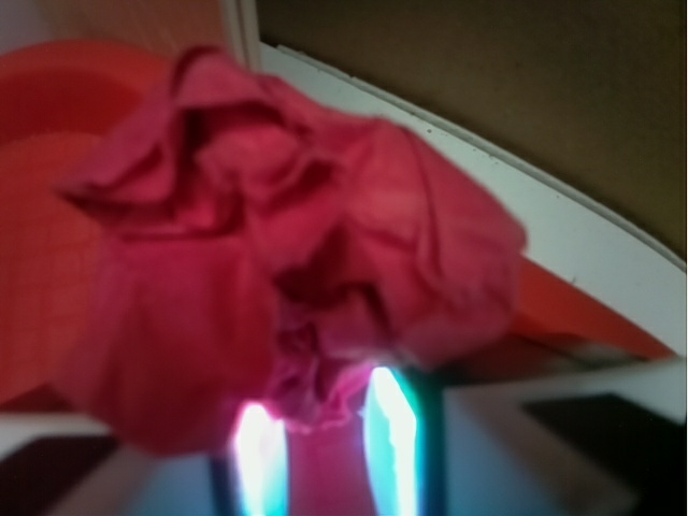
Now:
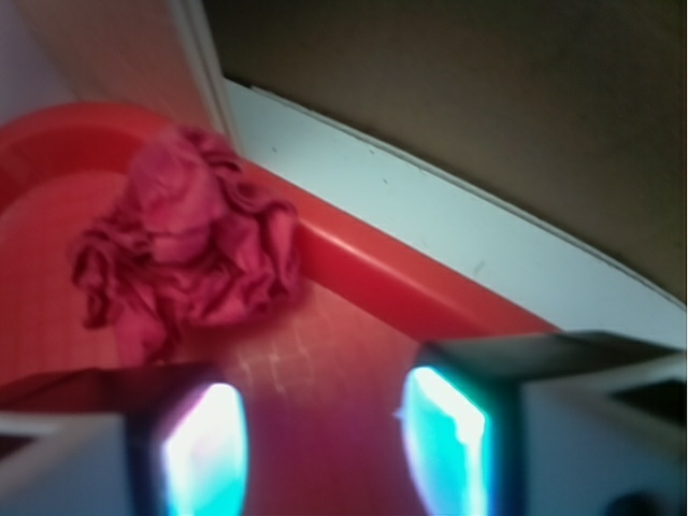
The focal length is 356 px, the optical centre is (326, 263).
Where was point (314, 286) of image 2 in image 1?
moved
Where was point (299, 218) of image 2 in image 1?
moved
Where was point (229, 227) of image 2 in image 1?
moved
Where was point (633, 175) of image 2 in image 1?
out of view
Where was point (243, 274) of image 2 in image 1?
moved
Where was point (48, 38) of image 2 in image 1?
out of view
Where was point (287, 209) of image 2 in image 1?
moved
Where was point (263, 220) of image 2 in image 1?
moved
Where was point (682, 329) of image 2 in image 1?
out of view
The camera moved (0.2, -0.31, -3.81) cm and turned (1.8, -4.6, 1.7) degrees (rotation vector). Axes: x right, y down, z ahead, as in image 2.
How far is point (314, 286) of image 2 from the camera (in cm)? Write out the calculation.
Same point in image 1: it moved, so can't triangulate
Estimated depth ~ 11.1 cm
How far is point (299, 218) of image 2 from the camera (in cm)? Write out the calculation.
Same point in image 1: it moved, so can't triangulate
Estimated depth ~ 10.0 cm
